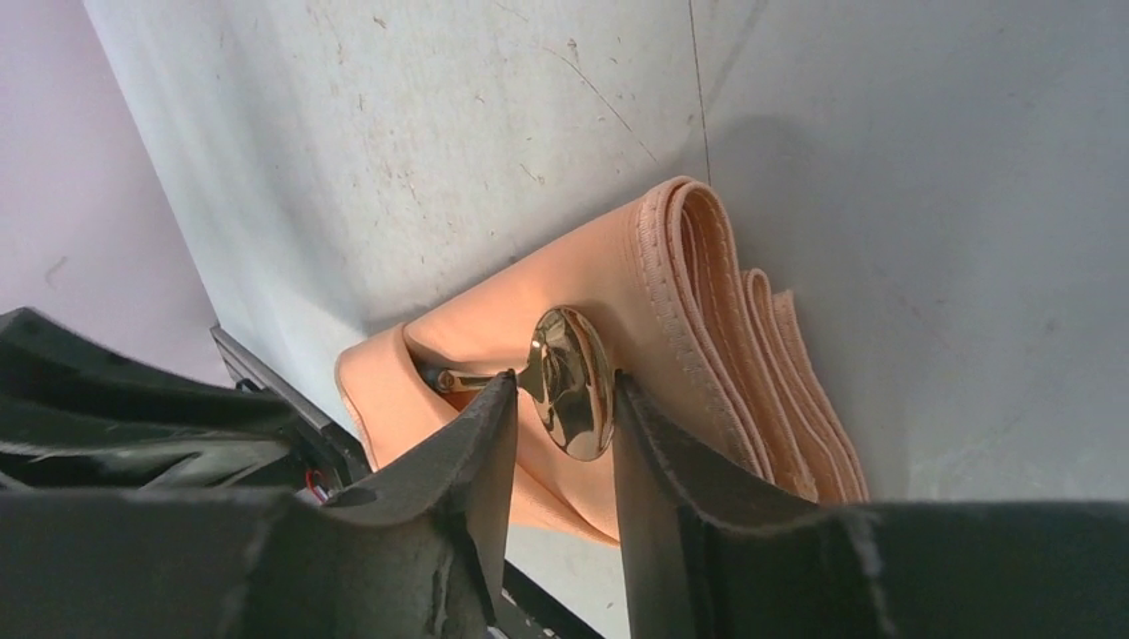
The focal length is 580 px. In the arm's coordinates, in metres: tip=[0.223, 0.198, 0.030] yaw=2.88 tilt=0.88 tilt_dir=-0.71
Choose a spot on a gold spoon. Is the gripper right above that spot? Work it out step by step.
Gold spoon: at (566, 376)
Spot straight below the gripper: (620, 352)
Error right in the image ≈ 0.011 m (as if seen from straight overhead; perspective puts the point's pixel left of the landing spot)
Error up in the image ≈ 0.013 m (as if seen from straight overhead; perspective puts the point's pixel below the landing spot)
Image right, in the arm's axes = (cos(yaw), sin(yaw)) = (cos(2.88), sin(2.88)) = (-0.966, 0.259)
Image up, in the arm's axes = (-sin(yaw), cos(yaw)) = (-0.259, -0.966)
Move = error right × image right + error up × image up = 0.011 × (-0.966, 0.259) + 0.013 × (-0.259, -0.966) = (-0.014, -0.010) m
New position = tip + move = (0.223, 0.198) + (-0.014, -0.010) = (0.209, 0.188) m
Length of the move = √((-0.014)² + (-0.010)²) = 0.017 m
Lined up (within 0.02 m)? 0.017 < 0.02, so yes
